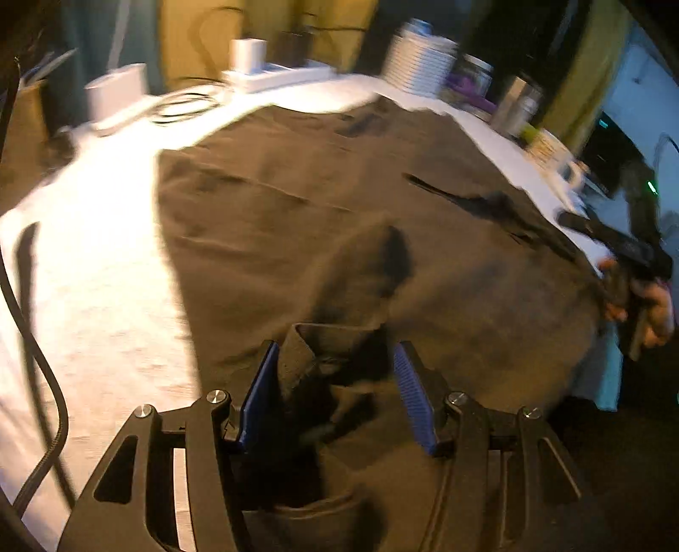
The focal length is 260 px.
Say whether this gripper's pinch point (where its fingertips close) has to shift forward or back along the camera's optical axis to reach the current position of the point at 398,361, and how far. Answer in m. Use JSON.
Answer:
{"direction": "back", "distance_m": 0.019}

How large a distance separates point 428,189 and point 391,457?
0.230m

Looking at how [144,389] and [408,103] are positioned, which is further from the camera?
[408,103]

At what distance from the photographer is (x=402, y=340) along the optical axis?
0.153 metres

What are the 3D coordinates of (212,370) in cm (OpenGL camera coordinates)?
(-6.2, -4.4, -11.4)

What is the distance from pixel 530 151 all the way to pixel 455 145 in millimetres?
282

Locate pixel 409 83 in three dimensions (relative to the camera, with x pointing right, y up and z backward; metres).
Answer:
(0.141, 0.391, -0.391)

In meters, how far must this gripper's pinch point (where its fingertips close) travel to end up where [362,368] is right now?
0.019

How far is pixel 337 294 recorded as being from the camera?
0.483ft

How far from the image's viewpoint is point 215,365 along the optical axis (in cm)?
11.5

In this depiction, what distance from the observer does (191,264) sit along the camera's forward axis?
136mm

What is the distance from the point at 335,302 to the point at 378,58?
0.542 meters

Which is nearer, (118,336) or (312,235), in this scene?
(118,336)

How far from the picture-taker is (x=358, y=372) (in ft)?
0.441

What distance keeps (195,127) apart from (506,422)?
34.8 centimetres

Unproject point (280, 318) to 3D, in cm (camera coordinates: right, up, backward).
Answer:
(-3.1, -2.0, -13.7)

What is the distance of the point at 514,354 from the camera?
0.166m

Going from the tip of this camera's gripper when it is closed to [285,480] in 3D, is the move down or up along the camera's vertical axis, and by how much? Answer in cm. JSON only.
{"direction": "down", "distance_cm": 5.9}

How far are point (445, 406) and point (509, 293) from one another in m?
0.173

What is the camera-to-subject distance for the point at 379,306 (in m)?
0.157

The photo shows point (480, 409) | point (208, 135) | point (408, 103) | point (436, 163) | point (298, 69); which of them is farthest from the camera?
point (408, 103)

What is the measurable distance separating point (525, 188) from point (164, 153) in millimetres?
472

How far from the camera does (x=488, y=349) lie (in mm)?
163

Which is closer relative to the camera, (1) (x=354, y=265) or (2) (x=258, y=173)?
(1) (x=354, y=265)

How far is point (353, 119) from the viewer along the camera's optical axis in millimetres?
267

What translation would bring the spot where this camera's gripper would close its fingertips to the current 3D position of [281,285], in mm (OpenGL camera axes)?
(-33, 32, -21)

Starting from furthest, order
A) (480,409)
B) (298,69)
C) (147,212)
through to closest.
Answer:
(298,69)
(147,212)
(480,409)
